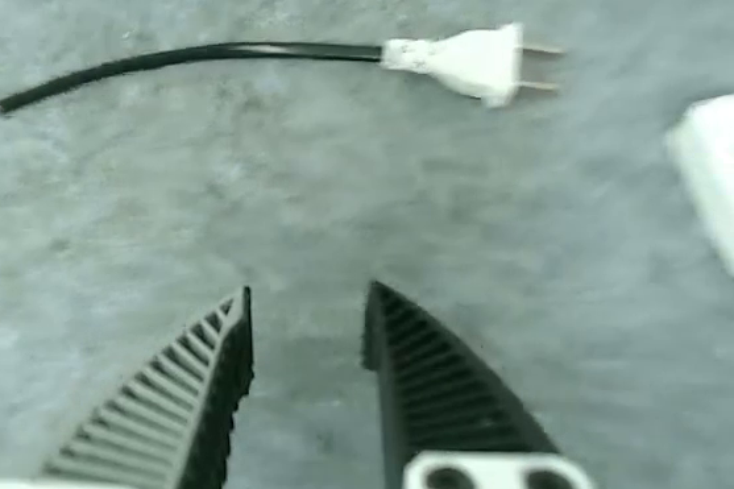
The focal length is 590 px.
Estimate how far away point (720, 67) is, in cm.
18.8
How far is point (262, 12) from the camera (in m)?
0.201
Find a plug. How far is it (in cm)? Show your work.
Pixel: (477, 62)
Edge pixels: (468, 30), (477, 98)
Apparent span = √((477 − 468)² + (98 − 30)²) = 69 px
True span ≈ 2.1 cm
Distance = focal length × true span ÷ apparent span = 590 × 2.1 ÷ 69 = 18.0 cm
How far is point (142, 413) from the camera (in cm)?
9.0
